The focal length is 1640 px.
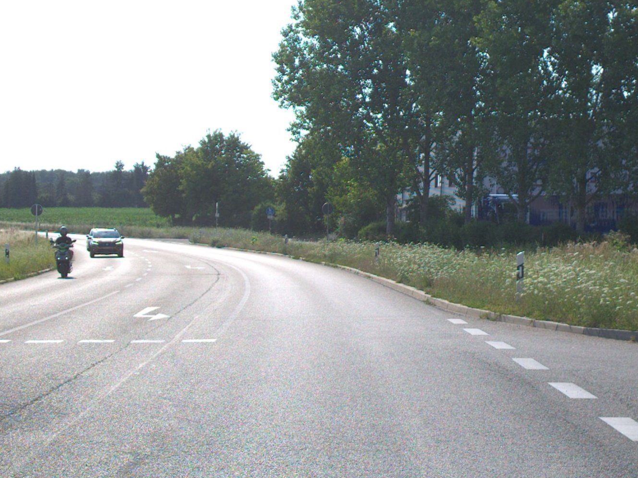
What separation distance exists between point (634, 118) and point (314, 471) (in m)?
67.1

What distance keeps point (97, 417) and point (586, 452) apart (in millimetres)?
4264

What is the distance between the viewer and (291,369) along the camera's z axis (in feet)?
59.6

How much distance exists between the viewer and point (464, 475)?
10.3m

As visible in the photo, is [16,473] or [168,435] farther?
[168,435]

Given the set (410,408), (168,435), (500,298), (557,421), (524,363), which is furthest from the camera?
(500,298)

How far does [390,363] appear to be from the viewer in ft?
61.8

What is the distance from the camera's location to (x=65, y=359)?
1970cm

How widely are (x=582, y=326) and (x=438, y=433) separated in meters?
12.4

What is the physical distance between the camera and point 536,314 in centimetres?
2680

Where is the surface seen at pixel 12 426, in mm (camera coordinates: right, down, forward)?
(-2401, 1461, 12910)

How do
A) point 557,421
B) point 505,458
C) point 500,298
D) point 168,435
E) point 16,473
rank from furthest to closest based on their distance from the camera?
point 500,298
point 557,421
point 168,435
point 505,458
point 16,473

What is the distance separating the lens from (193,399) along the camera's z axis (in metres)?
14.9

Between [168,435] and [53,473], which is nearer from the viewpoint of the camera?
[53,473]

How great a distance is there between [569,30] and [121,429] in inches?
2732

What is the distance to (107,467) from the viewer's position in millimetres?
10660

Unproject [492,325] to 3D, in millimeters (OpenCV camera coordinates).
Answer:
(2805, 1398, 26529)

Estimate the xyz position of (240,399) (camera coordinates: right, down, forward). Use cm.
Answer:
(-72, 145, 1496)

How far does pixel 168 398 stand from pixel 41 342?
790 centimetres

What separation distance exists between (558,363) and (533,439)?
22.9 feet

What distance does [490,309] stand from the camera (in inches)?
1152

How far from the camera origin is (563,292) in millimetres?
26154

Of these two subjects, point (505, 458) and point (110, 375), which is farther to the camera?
point (110, 375)
